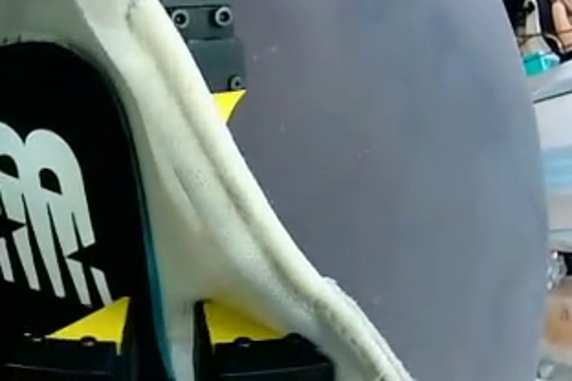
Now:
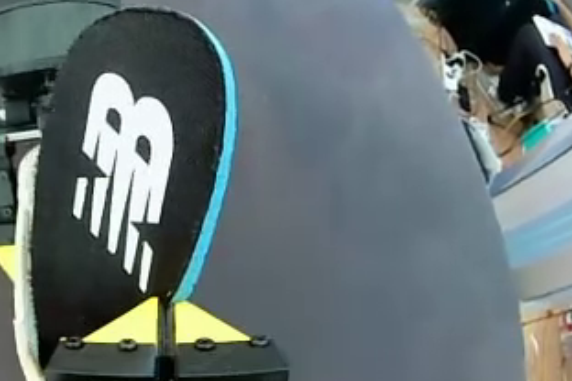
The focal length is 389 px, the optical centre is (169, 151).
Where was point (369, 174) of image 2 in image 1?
[436, 63]
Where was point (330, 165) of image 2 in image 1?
[396, 41]
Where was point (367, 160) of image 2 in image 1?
[433, 44]
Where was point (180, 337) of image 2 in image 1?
on the gripper
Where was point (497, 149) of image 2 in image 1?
hidden
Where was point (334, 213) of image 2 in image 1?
[404, 108]
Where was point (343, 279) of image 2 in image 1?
[412, 205]
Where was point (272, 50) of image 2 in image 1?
out of view
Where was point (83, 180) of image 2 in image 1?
moved
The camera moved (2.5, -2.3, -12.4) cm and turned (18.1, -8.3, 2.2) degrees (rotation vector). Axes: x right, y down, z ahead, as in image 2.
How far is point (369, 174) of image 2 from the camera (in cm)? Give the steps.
Same point in image 1: (436, 63)
Lens distortion: too large to triangulate
Estimated depth: about 31.1 cm
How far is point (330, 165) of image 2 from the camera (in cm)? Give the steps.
Same point in image 1: (396, 41)
Lens distortion: too large to triangulate
Estimated depth: about 31.1 cm
